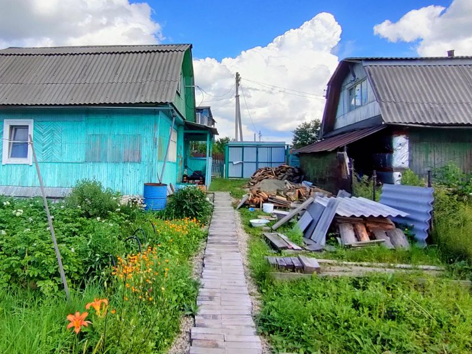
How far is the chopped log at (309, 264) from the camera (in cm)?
438.3
